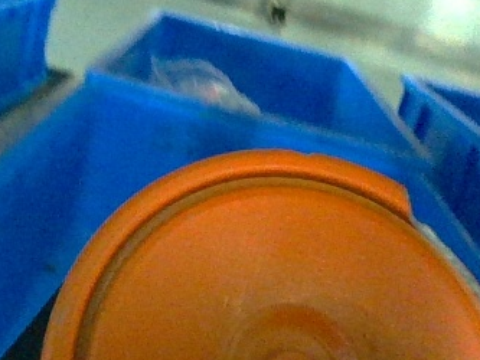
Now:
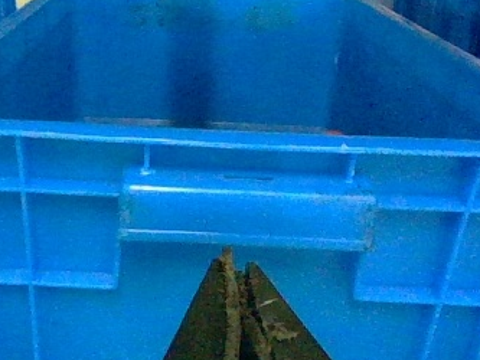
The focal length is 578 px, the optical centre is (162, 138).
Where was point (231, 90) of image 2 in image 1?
hidden
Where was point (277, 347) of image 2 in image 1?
on the gripper
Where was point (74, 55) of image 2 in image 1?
[83, 164]
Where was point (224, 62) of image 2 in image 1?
hidden
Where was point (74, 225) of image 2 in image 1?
out of view
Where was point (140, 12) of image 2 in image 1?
[167, 136]
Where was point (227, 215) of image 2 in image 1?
out of view
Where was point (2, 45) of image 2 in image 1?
out of view
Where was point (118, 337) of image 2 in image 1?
out of view
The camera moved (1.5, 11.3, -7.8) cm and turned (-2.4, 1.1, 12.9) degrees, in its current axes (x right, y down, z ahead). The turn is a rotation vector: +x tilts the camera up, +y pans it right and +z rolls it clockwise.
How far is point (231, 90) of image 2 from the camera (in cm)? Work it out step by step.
In image 1: hidden, so can't triangulate
Estimated depth ≈ 65.4 cm
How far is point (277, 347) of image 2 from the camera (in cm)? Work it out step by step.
In image 1: it moves with the camera, so can't triangulate
Estimated depth ≈ 7.5 cm
